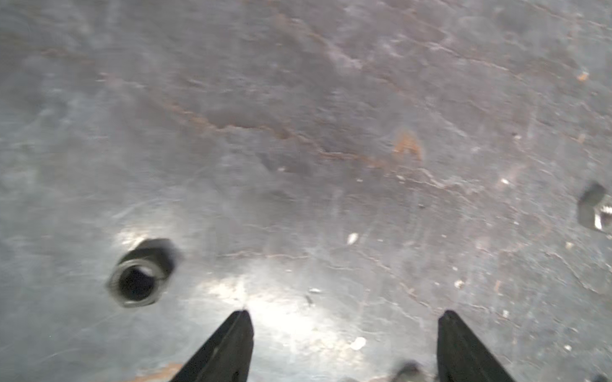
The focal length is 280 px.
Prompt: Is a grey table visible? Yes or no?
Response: Yes.

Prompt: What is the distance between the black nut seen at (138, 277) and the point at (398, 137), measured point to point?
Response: 14.3 centimeters.

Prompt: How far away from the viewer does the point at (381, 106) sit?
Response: 14.9 centimeters.

